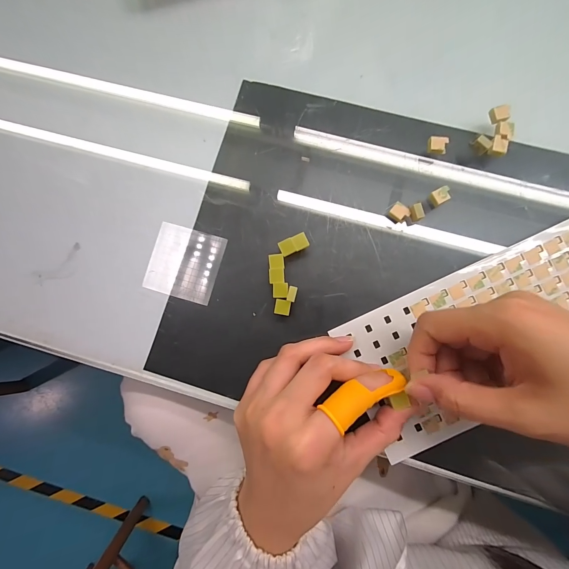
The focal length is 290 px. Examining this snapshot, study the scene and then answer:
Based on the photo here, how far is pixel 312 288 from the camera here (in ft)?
0.69

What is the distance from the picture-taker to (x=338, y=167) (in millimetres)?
978

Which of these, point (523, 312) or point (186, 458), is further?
point (186, 458)

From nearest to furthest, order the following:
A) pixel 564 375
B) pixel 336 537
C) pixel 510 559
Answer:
pixel 564 375 < pixel 510 559 < pixel 336 537

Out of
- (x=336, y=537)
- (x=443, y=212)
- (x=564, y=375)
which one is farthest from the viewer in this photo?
(x=443, y=212)

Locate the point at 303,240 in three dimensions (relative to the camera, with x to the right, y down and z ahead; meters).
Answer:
(0.014, -0.032, 0.208)

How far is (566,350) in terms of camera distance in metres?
0.12

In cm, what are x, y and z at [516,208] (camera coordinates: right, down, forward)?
(67.0, -21.9, 84.4)

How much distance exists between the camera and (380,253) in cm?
20.8

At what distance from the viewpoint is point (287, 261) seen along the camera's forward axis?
0.690ft

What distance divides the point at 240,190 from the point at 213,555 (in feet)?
2.75

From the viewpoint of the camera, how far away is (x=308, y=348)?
0.597ft

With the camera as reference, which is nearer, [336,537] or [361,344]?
[361,344]

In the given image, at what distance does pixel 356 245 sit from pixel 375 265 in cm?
2.0

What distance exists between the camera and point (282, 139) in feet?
3.06

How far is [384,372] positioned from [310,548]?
0.424ft

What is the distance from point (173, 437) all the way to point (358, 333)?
17.5 centimetres

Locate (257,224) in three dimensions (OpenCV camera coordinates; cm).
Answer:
(-8.5, -18.8, 91.0)

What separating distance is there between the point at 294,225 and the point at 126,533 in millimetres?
1020

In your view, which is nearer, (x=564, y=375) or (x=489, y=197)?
(x=564, y=375)

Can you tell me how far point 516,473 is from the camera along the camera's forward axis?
0.33m

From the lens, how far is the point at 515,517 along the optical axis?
305mm

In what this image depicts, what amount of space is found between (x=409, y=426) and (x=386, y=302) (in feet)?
0.27
